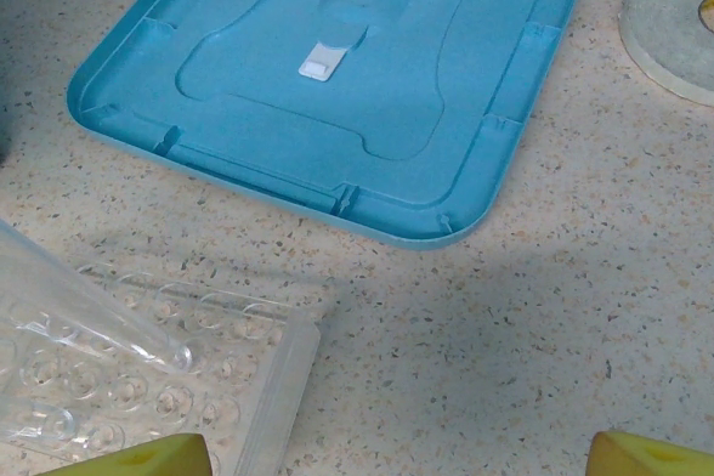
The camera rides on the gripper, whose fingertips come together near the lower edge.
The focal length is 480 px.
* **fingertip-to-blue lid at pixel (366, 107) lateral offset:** Left 1.6 centimetres
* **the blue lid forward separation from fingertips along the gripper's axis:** 20.8 centimetres
